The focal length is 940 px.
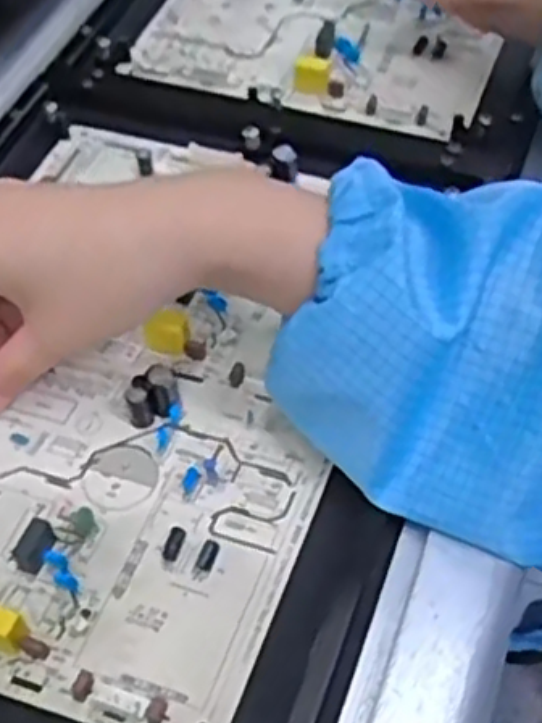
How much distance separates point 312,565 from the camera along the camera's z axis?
0.352m

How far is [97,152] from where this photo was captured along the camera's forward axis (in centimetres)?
50.8

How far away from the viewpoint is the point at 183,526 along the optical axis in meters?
0.363

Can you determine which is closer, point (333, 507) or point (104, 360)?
point (333, 507)

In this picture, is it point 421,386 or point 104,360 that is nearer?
point 421,386

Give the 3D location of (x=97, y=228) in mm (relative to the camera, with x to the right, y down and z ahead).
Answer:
(-62, -47, 347)

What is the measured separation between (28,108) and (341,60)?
17.1cm

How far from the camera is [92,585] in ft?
1.144

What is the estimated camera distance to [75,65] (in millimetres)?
534

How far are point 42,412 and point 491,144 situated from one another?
0.861ft

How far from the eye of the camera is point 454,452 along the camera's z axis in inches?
13.53

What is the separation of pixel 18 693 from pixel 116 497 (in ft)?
0.274

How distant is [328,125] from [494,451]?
9.64 inches

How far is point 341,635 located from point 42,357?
6.11 inches

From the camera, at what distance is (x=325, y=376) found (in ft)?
1.092

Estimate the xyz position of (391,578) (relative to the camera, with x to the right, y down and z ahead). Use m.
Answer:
(0.045, 0.081, 0.341)

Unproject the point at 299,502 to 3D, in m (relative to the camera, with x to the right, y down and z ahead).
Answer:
(0.011, 0.056, 0.366)

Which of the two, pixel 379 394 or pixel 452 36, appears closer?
pixel 379 394

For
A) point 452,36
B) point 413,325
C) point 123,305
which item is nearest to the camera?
point 413,325

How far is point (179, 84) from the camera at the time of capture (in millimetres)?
541

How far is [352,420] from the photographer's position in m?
0.336

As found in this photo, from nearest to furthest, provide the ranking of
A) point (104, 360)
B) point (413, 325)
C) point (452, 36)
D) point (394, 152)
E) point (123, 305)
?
point (413, 325) → point (123, 305) → point (104, 360) → point (394, 152) → point (452, 36)
